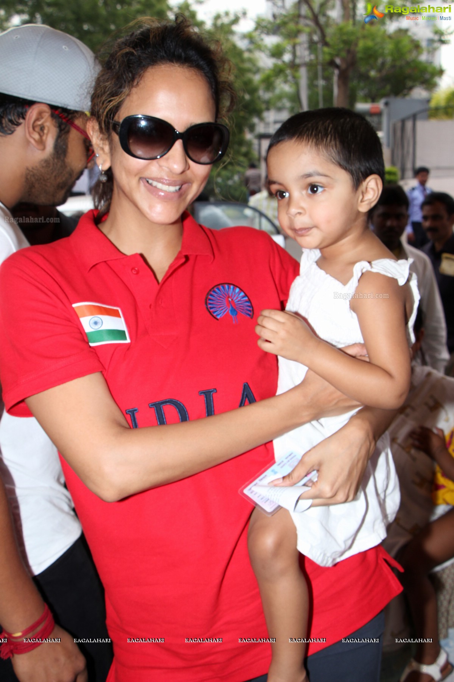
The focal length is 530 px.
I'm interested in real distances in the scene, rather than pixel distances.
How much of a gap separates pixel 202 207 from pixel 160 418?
594cm

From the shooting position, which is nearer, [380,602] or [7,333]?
[7,333]

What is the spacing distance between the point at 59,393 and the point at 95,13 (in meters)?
18.2

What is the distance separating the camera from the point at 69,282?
150 cm

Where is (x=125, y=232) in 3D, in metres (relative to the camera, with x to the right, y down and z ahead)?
(-0.34, -0.36, 1.76)

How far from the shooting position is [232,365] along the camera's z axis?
1.61m

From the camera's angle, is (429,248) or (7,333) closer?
(7,333)

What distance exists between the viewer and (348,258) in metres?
1.88

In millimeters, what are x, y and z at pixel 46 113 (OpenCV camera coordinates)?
(-672, -844, 1981)

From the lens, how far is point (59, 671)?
159 centimetres

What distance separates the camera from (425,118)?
32688 mm

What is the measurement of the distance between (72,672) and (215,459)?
859mm

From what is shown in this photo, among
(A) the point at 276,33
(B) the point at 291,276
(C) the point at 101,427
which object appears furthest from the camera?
(A) the point at 276,33

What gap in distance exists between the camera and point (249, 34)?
49.1 ft

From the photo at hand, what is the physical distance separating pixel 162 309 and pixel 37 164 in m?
0.85

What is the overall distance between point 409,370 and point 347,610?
773 mm

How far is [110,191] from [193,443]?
1164 mm

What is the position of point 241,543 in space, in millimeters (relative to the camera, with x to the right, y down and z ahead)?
(45, 607, 1596)

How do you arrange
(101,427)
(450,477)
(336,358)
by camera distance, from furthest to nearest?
(450,477) → (336,358) → (101,427)

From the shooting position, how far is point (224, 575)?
1564mm

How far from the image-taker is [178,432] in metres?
1.37

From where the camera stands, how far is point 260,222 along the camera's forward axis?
7.76 m

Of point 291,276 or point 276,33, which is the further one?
point 276,33
